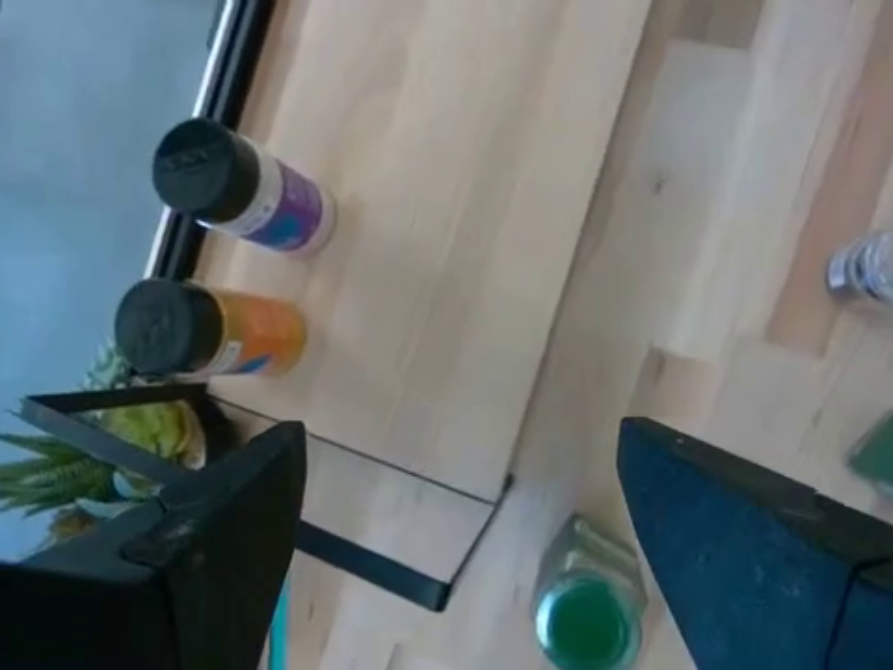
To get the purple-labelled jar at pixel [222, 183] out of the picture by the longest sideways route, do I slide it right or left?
right

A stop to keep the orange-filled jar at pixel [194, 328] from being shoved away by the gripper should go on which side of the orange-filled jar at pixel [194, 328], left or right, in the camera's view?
left

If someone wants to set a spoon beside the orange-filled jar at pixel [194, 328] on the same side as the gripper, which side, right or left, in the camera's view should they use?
right

